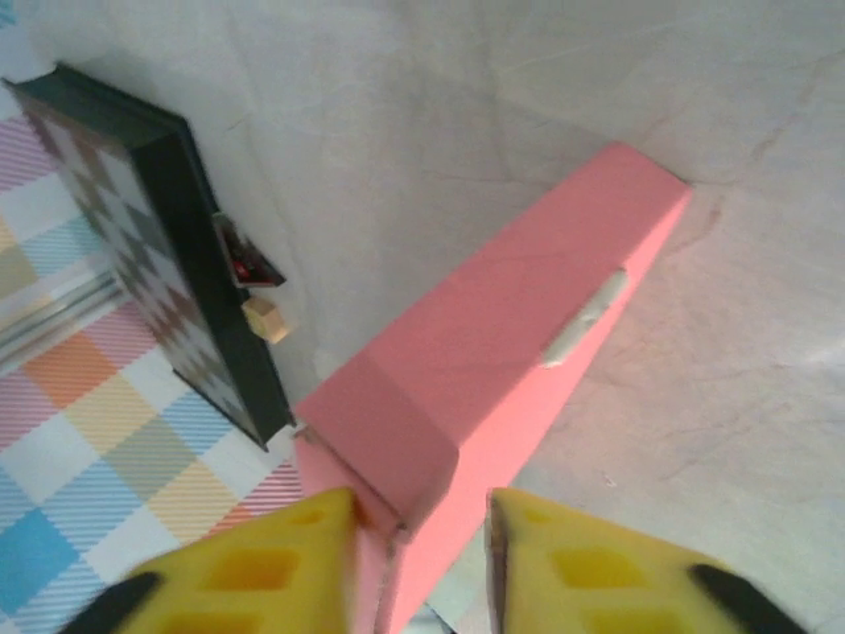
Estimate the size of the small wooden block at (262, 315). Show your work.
Actual span ~ 4.0 cm
Edge pixels: (254, 297), (276, 342)
Apparent span = sqrt((276 - 254)**2 + (342 - 297)**2) = 50 px
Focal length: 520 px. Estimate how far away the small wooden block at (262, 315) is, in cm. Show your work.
Depth = focal length * actual span / apparent span = 520 * 4.0 / 50 = 41.6 cm
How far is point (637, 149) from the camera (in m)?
0.156
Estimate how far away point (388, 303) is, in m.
0.299
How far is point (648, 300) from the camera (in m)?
0.185
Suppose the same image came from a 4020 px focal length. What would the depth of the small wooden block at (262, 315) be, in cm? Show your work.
Depth = focal length * actual span / apparent span = 4020 * 4.0 / 50 = 321.6 cm
